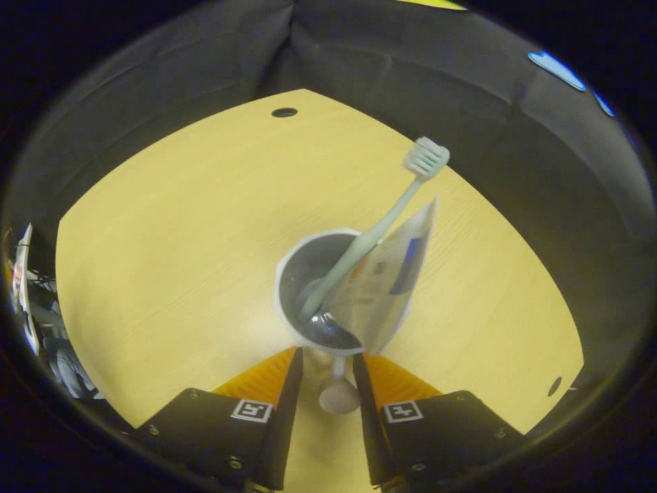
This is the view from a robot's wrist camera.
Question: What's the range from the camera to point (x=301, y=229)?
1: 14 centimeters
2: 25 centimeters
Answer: 2

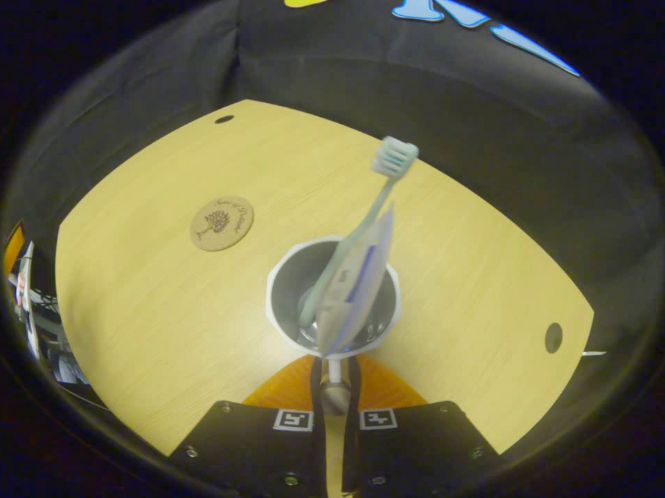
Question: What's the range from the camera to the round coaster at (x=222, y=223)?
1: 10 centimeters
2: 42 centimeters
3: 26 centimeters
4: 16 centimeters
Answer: 3

